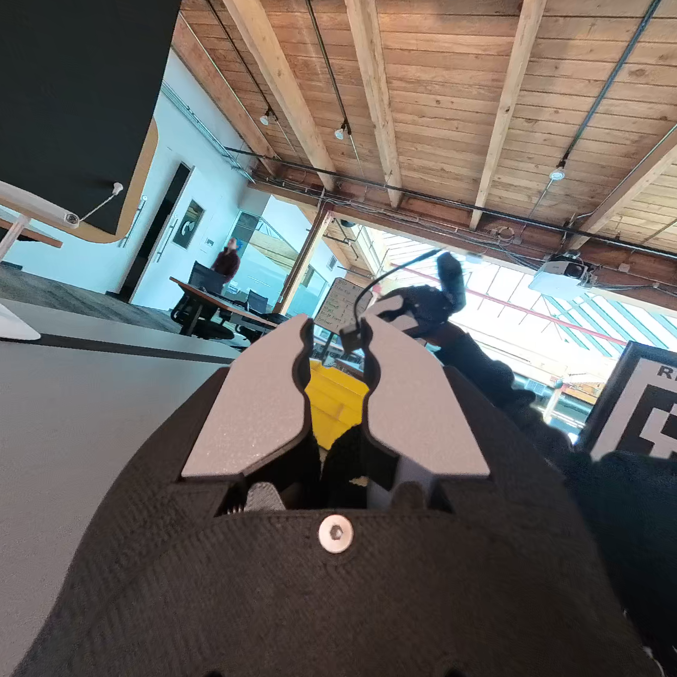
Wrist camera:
### What's nearer the camera in this picture, the spot at pixel <425, 135> or the spot at pixel <673, 54>?
the spot at pixel <673, 54>

### For the log: distance between the spot at pixel <565, 384> and the spot at pixel <673, 54>?
around 14.6 feet

### Find the distance between the spot at pixel <425, 135> and the spot at pixel <465, 163>.
around 1.9 feet

